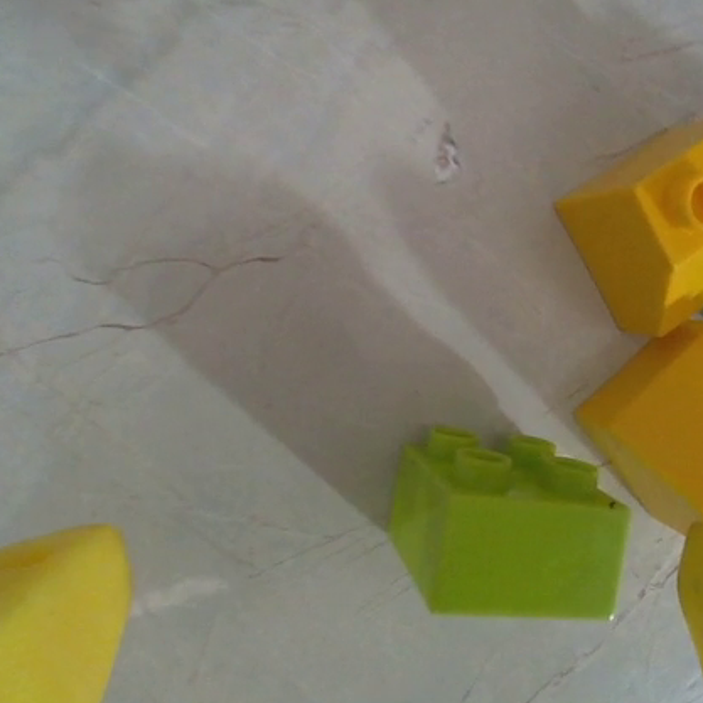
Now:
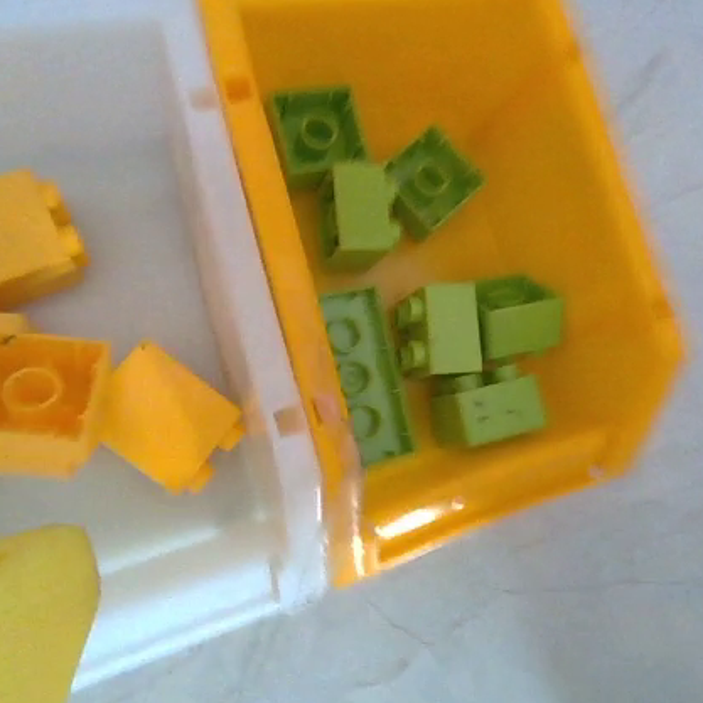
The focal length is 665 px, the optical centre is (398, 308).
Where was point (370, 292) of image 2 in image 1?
out of view
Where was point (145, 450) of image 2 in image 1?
out of view
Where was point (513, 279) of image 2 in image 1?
out of view
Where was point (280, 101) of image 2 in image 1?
out of view
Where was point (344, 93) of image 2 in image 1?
out of view
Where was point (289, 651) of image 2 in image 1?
out of view
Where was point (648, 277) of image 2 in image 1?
out of view
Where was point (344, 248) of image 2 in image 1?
out of view
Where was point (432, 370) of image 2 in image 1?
out of view
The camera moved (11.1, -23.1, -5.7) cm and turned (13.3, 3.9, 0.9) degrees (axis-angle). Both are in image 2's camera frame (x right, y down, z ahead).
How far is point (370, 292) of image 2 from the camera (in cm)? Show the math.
Same point in image 1: out of view, so can't triangulate
Depth by eye ≈ 24.6 cm
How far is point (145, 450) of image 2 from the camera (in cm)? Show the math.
Same point in image 1: out of view, so can't triangulate
Depth by eye ≈ 19.7 cm
